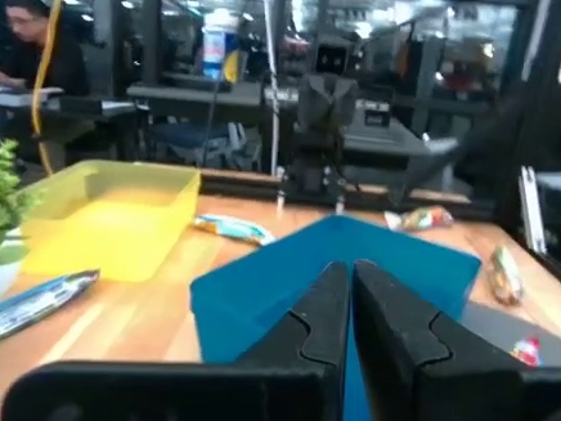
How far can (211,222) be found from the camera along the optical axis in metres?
0.63

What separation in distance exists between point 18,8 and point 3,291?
2.52 metres

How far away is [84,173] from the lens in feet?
2.26

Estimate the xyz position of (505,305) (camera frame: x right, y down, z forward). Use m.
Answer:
(0.278, 0.118, 0.500)

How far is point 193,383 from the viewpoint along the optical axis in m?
0.04

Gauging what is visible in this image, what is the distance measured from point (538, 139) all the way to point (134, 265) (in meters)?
0.68

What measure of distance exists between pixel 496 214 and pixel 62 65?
249.5 cm

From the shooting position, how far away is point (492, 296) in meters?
0.52

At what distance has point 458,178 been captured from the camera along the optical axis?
2.733 feet

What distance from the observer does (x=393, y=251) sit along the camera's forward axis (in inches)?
19.65

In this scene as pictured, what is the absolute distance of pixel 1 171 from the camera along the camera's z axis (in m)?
0.40

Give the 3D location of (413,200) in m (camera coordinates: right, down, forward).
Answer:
(0.261, -0.020, 0.801)

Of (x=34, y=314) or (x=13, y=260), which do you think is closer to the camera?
(x=13, y=260)

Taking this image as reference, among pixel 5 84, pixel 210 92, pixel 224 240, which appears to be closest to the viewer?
pixel 224 240

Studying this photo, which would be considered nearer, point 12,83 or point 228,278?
point 228,278

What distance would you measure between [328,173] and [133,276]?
1.377ft

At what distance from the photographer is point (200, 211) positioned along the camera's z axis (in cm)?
71.5

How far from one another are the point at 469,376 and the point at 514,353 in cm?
43.3

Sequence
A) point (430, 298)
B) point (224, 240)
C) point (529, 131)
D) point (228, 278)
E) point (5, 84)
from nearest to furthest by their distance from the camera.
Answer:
point (228, 278), point (430, 298), point (224, 240), point (529, 131), point (5, 84)

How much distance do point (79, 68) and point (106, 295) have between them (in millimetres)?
2427

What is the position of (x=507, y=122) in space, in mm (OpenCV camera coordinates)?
(404, -156, 716)

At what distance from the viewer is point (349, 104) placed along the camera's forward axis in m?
0.57
